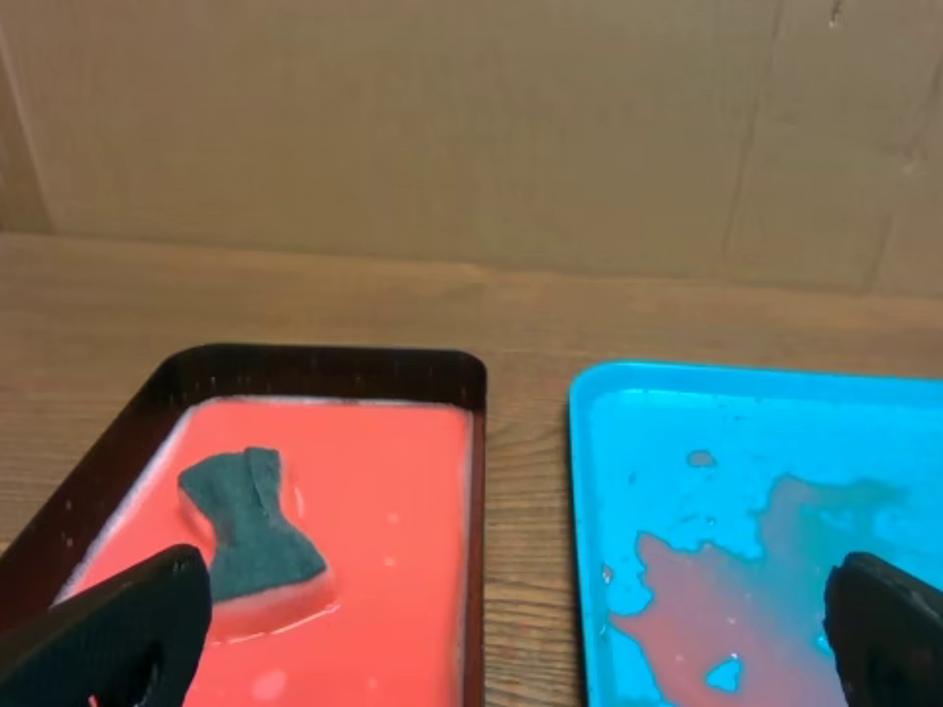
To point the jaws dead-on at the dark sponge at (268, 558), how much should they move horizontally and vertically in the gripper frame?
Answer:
left by 10 cm / down by 12 cm
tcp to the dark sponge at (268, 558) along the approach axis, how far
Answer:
approximately 13 cm
